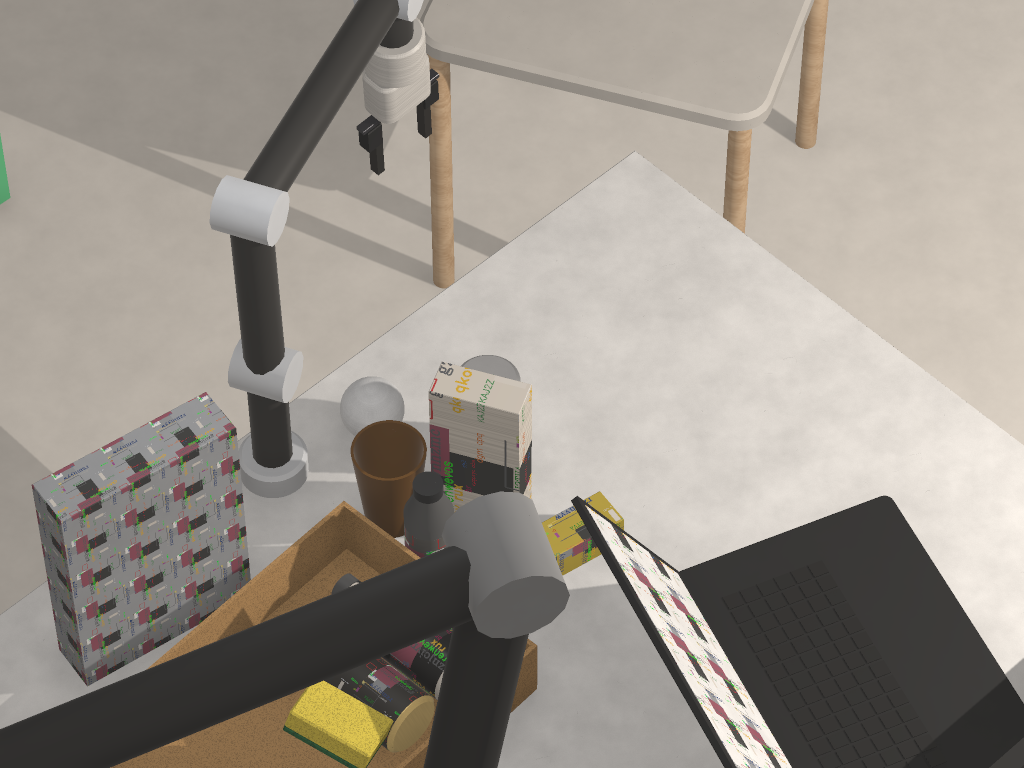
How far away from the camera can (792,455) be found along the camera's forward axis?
3.933 metres

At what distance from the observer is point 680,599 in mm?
3743

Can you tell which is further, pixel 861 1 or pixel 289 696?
pixel 861 1

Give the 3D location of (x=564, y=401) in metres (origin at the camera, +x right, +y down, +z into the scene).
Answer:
(0.055, 0.018, 3.978)

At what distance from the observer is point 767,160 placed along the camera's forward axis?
5.076 meters

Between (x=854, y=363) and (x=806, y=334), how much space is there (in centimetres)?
6.2

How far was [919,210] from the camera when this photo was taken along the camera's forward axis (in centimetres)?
502.1

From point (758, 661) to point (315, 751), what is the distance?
44.5 cm

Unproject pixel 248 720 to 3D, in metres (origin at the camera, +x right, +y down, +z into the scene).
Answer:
(-0.257, 0.329, 3.729)

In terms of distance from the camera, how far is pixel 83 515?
11.671 ft

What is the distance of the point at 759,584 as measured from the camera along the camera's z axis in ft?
12.520

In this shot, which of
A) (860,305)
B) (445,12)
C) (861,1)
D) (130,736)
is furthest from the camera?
(861,1)

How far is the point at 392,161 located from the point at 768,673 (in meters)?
1.506

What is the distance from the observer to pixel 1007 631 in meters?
3.796

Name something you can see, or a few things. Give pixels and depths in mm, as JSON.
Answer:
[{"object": "ball", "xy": [370, 403], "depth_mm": 3897}, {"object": "sponge", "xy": [338, 725], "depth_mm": 3620}]

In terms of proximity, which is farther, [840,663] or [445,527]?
[840,663]

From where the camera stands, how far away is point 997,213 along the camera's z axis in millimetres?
5018

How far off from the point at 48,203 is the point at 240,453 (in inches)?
48.24
